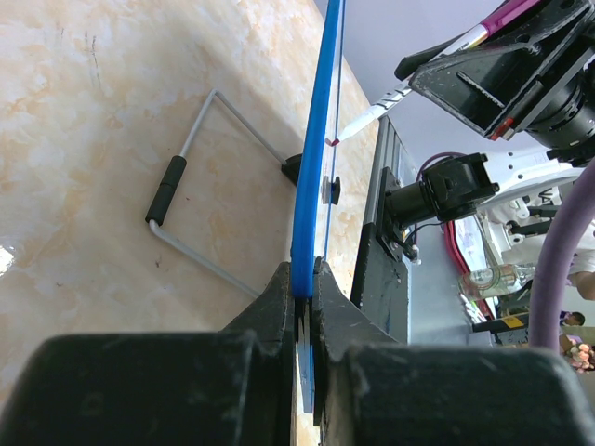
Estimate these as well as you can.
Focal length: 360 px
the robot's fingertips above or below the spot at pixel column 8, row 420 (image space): above
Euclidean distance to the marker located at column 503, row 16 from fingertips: 224mm
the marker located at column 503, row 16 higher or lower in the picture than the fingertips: higher
